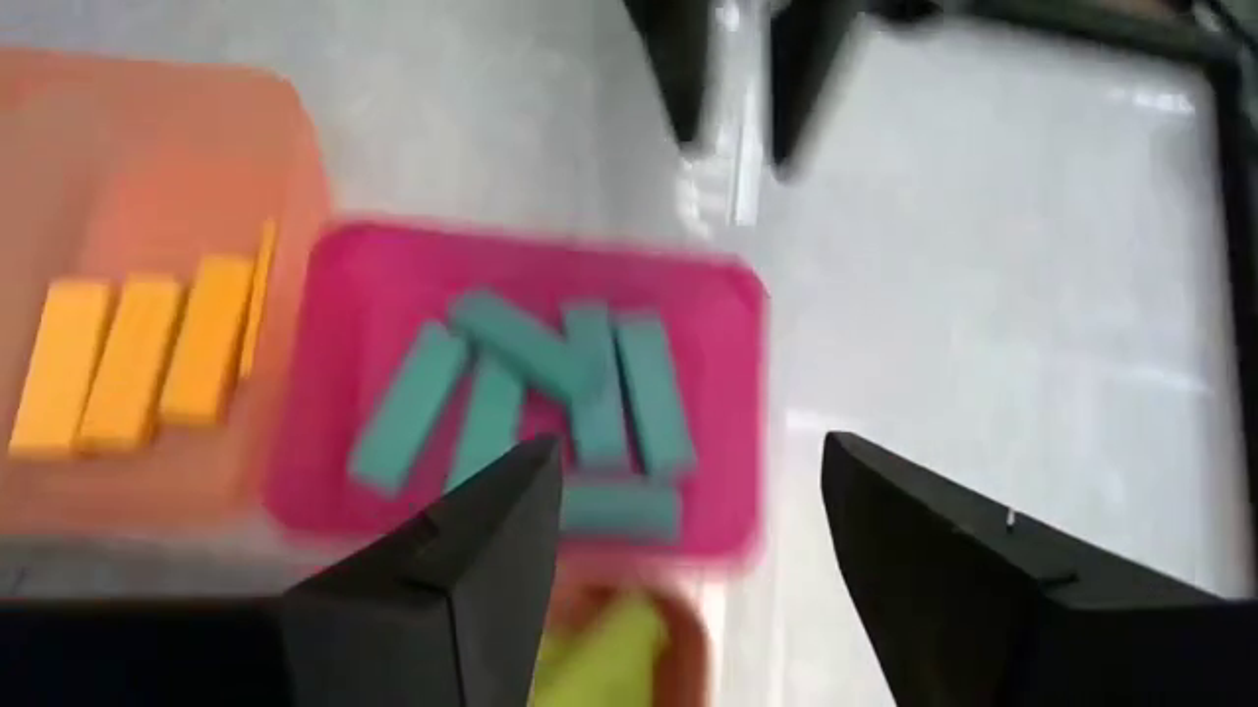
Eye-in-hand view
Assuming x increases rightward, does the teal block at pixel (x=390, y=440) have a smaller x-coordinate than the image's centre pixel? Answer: yes
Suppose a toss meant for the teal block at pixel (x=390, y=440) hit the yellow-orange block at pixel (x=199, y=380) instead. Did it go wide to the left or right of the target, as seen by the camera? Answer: left
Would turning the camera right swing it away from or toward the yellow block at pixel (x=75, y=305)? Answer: away from
